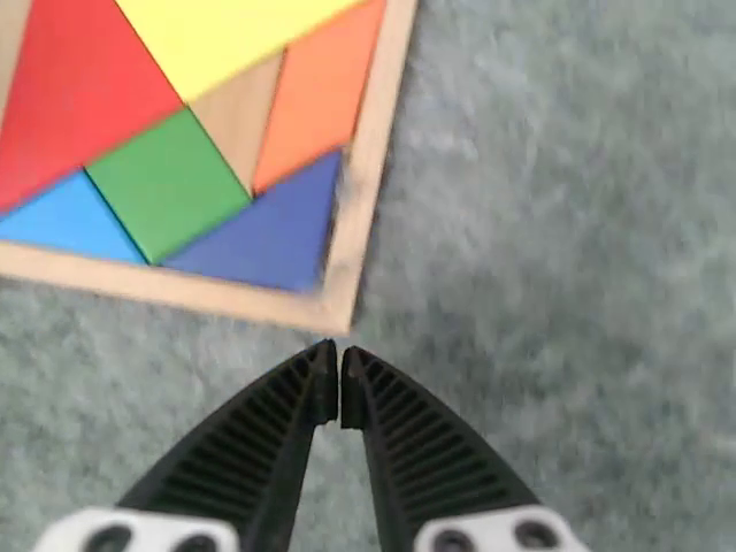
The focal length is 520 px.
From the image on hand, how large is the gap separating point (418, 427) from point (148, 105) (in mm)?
123

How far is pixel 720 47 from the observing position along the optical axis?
0.186m

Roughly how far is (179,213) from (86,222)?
0.088 ft

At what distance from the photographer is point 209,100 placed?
0.157 m

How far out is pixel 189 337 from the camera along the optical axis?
0.163 m

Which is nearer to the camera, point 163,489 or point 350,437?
point 163,489

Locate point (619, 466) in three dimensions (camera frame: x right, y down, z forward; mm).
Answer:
(82, 65, 177)

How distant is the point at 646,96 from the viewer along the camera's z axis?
0.598ft

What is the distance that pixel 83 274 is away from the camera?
6.08 inches

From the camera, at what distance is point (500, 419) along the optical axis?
6.83 inches

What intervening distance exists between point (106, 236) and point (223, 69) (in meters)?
0.061

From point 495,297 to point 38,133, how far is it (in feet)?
0.489

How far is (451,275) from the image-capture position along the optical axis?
173 mm

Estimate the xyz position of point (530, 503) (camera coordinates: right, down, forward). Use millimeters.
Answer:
(24, 35, 81)

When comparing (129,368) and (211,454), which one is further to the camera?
(129,368)

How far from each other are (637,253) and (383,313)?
91 millimetres

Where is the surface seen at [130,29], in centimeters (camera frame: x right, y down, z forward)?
(-7.4, -7.4, 15.6)

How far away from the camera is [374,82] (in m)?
0.163

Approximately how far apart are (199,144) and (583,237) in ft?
0.422

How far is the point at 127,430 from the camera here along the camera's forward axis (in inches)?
6.32

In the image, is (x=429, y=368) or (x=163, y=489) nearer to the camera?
(x=163, y=489)
